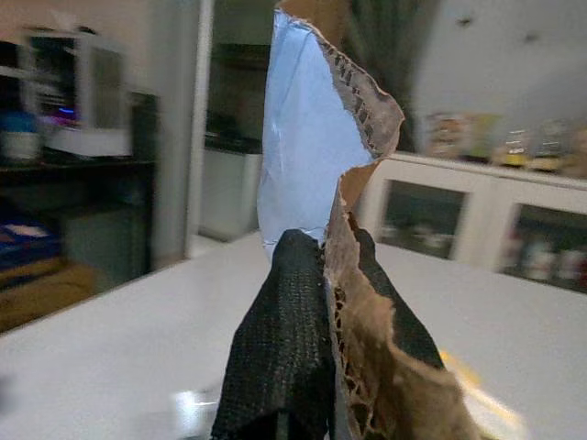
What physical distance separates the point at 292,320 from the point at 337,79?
8.0cm

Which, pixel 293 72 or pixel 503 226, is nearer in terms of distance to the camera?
pixel 293 72

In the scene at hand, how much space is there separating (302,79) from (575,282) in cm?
112.1

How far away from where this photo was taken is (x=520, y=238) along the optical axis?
971 millimetres

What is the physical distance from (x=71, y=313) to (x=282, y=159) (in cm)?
36.9

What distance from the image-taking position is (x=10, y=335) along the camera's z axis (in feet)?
1.151

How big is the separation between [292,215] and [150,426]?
0.784 feet

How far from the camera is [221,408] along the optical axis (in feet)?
0.196

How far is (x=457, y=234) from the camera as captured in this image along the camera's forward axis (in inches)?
41.21

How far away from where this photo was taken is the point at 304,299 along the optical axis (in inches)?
2.65

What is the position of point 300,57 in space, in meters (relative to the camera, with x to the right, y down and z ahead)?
(0.002, -0.055, 0.127)

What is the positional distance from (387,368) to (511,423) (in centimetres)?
30.5

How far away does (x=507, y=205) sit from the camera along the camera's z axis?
957 millimetres

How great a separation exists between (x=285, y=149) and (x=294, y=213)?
0.080 feet

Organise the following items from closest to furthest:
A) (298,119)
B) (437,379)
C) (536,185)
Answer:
(437,379)
(298,119)
(536,185)

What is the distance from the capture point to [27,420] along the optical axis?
0.269m

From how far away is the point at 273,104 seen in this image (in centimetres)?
14.0

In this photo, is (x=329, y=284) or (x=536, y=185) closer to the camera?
(x=329, y=284)

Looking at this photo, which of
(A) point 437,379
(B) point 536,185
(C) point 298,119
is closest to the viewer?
(A) point 437,379

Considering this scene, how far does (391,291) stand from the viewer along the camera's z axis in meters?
0.067

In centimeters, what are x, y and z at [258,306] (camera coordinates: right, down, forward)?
(-0.7, 1.7, 6.8)

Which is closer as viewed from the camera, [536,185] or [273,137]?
[273,137]

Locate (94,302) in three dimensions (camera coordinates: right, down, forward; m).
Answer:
(-0.228, 0.099, 0.418)
